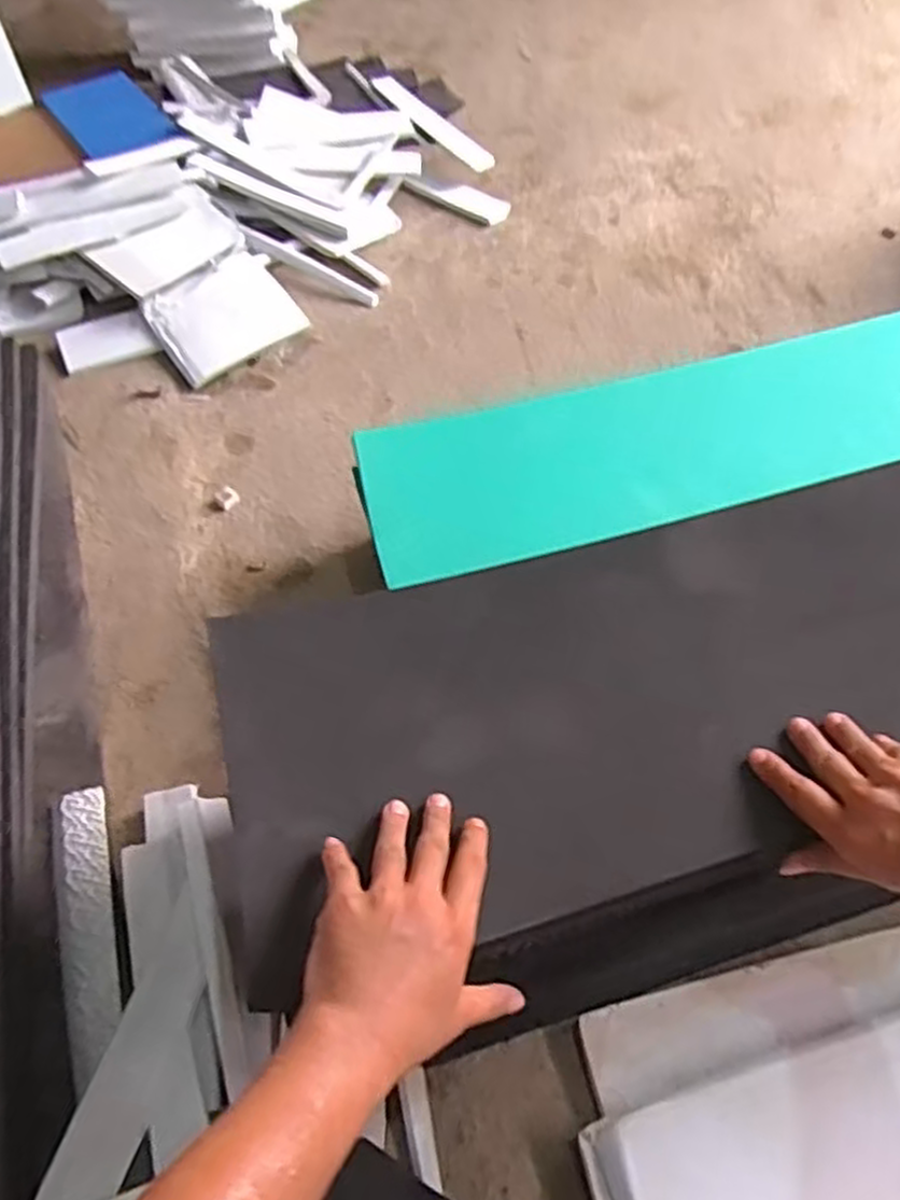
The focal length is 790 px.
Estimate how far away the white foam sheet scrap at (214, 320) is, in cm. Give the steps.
Opposite edges: (162, 350), (280, 284)
Actual size ~ 19.7 cm
Size in the image = sqrt((280 - 162)**2 + (350 - 284)**2) = 135 px
Distance = focal length * actual size / size in the image = 790 * 19.7 / 135 = 115.3 cm
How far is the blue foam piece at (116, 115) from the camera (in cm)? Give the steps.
Opposite edges: (41, 95), (176, 134)
Actual size ~ 22.6 cm
Size in the image = sqrt((176 - 41)**2 + (134 - 95)**2) = 141 px
Distance = focal length * actual size / size in the image = 790 * 22.6 / 141 = 126.6 cm
